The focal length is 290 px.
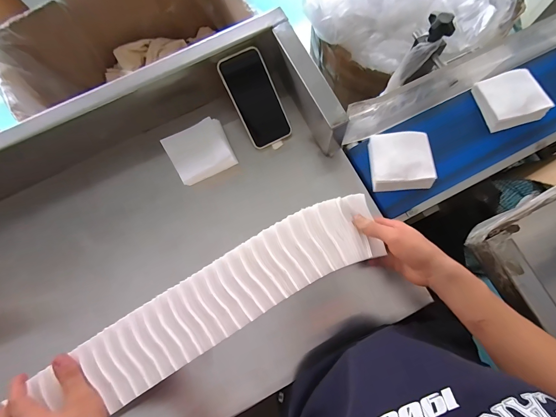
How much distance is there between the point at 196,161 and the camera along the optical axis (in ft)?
1.650

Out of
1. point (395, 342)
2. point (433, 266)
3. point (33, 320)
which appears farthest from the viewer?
point (33, 320)

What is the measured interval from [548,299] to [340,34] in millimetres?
754

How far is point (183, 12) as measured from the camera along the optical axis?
0.918m

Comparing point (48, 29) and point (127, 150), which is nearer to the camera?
point (127, 150)

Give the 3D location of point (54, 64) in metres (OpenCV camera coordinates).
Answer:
(-0.602, -0.392, 0.833)

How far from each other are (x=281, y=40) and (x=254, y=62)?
5.6 cm

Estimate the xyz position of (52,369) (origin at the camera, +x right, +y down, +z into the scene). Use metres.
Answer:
(-0.274, 0.197, 0.371)

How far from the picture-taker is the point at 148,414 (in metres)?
0.529

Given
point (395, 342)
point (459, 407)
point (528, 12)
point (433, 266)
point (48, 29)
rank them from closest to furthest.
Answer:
1. point (459, 407)
2. point (395, 342)
3. point (433, 266)
4. point (48, 29)
5. point (528, 12)

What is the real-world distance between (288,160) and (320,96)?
5.19 inches

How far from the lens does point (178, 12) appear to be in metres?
0.915

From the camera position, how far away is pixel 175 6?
897 millimetres

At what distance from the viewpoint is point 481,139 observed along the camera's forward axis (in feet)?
1.685

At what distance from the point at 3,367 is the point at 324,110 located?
64.3 centimetres

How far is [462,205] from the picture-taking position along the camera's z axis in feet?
2.949

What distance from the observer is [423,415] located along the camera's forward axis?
0.732ft

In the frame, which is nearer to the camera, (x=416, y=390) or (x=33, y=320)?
(x=416, y=390)

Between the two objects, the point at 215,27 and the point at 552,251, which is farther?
the point at 215,27

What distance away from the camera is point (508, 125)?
49.0 cm

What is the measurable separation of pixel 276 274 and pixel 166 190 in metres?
0.256

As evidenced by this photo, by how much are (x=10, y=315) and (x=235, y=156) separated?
45.5 centimetres

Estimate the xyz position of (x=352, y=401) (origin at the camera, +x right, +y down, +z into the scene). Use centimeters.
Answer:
(7.1, 18.1, 26.7)
